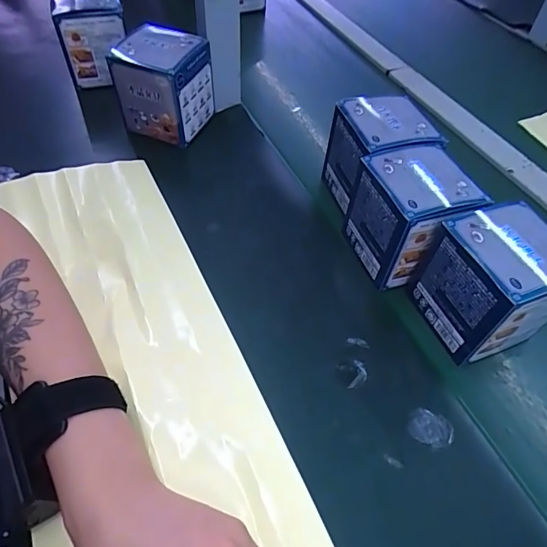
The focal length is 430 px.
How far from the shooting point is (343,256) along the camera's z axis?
16.55 inches

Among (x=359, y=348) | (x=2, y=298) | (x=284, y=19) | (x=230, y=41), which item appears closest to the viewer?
(x=2, y=298)

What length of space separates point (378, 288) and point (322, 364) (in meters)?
0.10

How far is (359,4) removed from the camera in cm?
97.1

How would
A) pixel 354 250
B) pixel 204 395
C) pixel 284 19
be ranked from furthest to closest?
pixel 284 19 > pixel 354 250 > pixel 204 395

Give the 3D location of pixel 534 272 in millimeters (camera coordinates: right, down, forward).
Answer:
(178, -1, 293)

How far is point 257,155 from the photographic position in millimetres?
499

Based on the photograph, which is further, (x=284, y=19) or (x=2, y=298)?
(x=284, y=19)

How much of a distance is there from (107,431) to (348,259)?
26.4 cm

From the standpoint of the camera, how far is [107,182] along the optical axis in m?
0.44

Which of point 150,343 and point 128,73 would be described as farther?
point 128,73

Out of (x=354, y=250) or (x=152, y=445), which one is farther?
(x=354, y=250)

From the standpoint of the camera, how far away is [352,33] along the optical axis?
0.83 metres

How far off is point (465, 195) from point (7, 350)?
339mm

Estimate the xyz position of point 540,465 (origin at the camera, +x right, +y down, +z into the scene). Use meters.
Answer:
(0.192, 0.138, 0.308)

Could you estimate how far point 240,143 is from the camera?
50.9cm

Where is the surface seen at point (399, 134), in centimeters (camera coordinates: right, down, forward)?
(11.6, -12.7, 39.2)

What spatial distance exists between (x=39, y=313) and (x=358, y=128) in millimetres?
304

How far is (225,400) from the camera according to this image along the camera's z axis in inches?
12.21

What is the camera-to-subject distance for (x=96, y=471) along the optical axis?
0.22m

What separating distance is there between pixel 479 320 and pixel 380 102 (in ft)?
0.77

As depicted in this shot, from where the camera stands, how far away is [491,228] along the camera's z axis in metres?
0.32

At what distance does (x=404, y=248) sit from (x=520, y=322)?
0.325 ft
